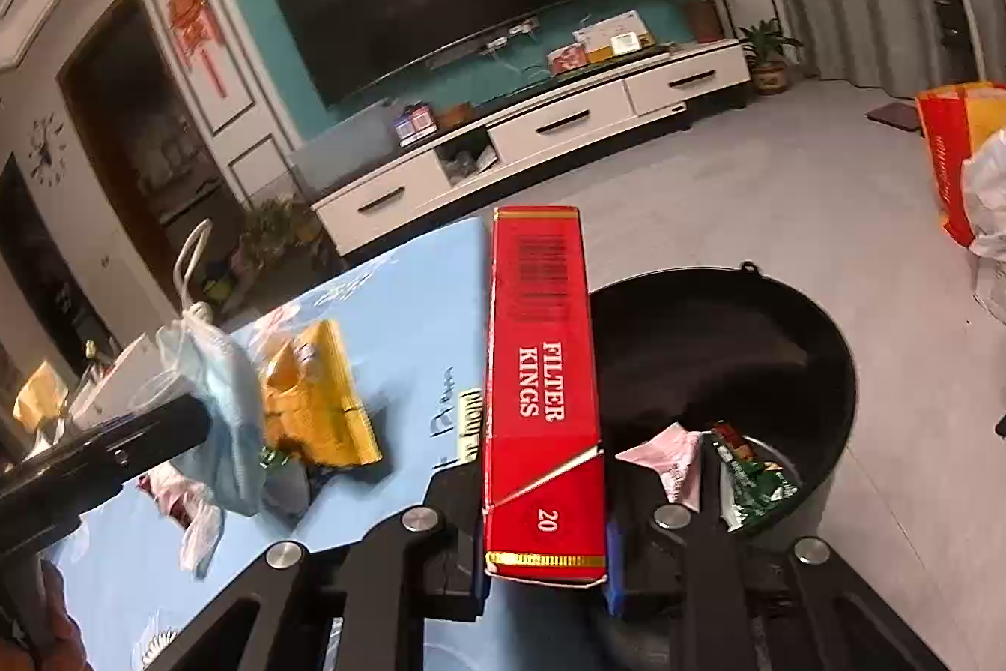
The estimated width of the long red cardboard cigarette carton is 23 millimetres.
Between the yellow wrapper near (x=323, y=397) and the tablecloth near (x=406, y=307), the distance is 207 millimetres.
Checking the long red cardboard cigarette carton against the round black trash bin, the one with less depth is the long red cardboard cigarette carton.
